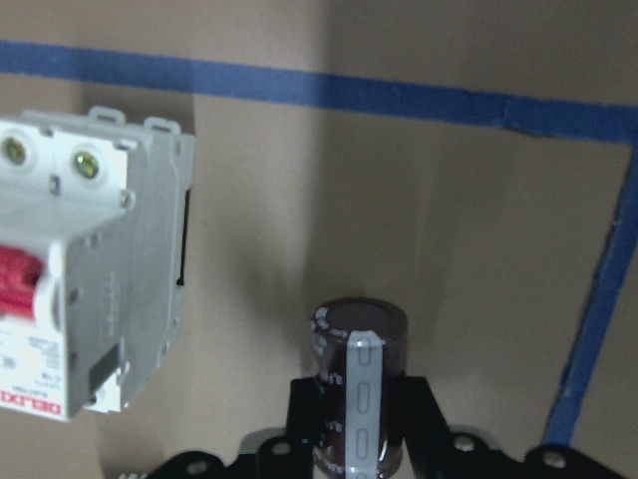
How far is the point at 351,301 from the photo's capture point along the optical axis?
151 millimetres

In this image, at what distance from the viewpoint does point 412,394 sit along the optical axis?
14.3 centimetres

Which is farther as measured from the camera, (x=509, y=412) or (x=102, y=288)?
(x=509, y=412)

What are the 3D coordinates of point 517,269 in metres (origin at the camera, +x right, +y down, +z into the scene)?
(0.062, 0.010, 0.147)

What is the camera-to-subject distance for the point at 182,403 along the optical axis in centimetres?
17.8

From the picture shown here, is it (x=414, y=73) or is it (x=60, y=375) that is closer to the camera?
(x=60, y=375)

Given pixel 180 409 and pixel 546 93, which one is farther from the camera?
pixel 180 409

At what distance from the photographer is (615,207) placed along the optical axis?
0.453 feet

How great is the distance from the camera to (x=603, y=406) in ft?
0.522

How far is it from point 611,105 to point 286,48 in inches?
3.70

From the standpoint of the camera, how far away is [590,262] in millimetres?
144

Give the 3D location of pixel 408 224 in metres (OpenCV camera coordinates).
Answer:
(0.027, -0.005, 0.147)

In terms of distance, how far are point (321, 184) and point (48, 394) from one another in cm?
9.1

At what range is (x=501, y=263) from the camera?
14.7 centimetres

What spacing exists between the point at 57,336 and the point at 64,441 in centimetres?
12.7

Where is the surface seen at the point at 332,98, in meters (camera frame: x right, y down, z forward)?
(0.003, -0.042, 0.138)

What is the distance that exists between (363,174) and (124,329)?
0.268ft

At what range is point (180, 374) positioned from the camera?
0.572ft

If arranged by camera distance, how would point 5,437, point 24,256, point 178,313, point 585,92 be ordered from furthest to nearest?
point 5,437 > point 178,313 > point 585,92 > point 24,256

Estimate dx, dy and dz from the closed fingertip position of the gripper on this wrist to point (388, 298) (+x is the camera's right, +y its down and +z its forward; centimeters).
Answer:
(1.0, -3.8, -0.5)

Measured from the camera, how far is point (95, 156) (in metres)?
0.106

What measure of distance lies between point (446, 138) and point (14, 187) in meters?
0.115

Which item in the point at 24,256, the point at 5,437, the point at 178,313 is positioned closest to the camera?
the point at 24,256

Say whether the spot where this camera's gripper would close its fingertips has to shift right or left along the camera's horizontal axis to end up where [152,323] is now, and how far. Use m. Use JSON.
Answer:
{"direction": "left", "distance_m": 0.064}

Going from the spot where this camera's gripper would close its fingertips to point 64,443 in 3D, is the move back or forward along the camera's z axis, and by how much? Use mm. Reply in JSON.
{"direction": "forward", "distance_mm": 31}

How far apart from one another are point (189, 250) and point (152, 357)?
3.7 cm

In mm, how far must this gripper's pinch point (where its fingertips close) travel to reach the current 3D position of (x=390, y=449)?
21
